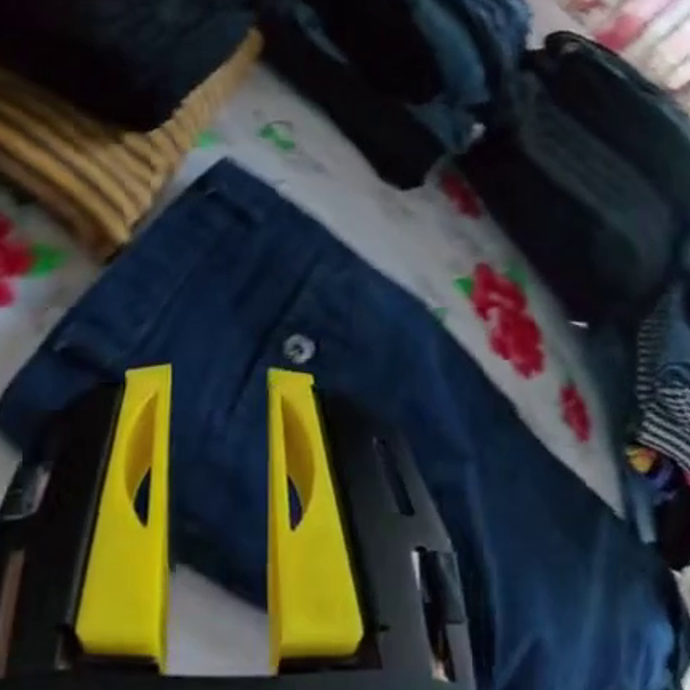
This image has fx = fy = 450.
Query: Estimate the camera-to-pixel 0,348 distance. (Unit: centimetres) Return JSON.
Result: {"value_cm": 27.8}
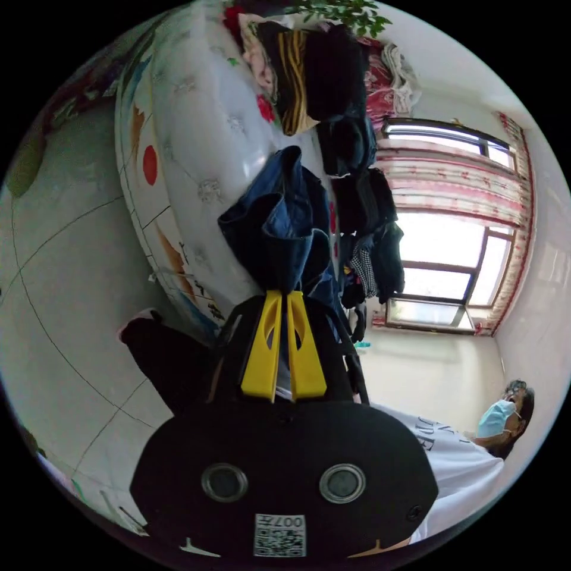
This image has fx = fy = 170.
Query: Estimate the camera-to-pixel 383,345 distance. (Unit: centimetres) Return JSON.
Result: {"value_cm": 305.8}
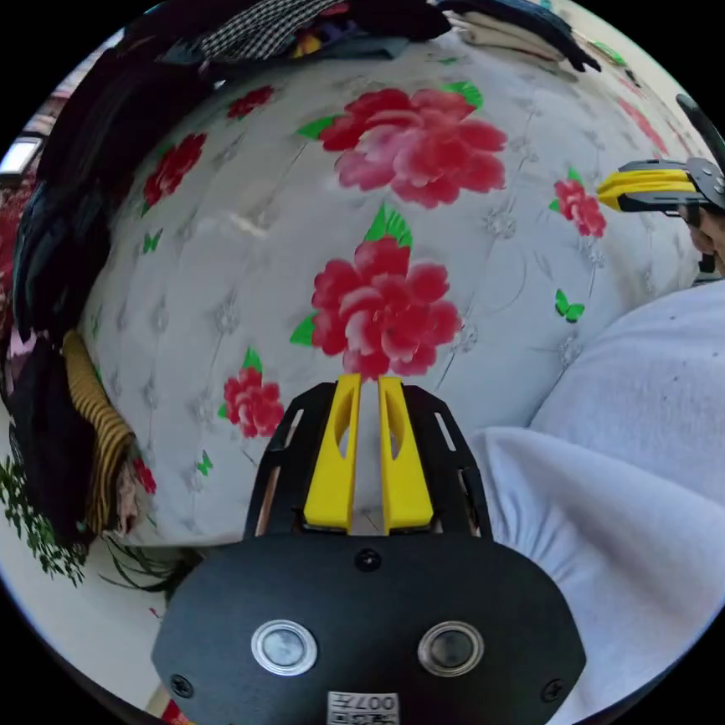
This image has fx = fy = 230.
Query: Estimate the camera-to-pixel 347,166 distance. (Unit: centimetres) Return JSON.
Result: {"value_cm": 25.8}
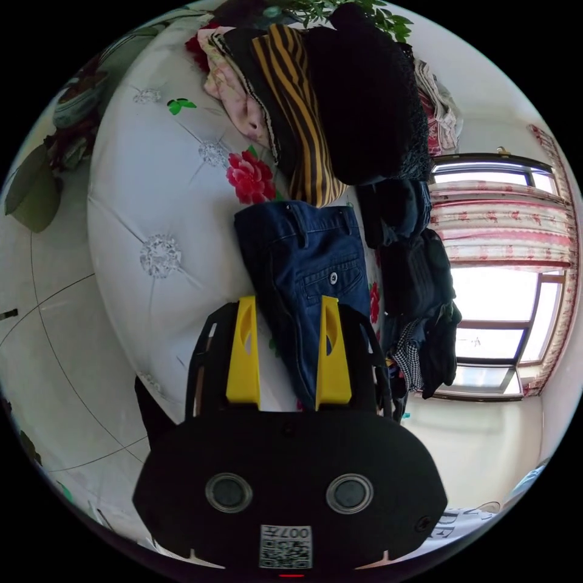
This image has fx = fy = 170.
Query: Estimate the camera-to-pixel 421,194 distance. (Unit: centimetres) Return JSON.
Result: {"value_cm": 50.0}
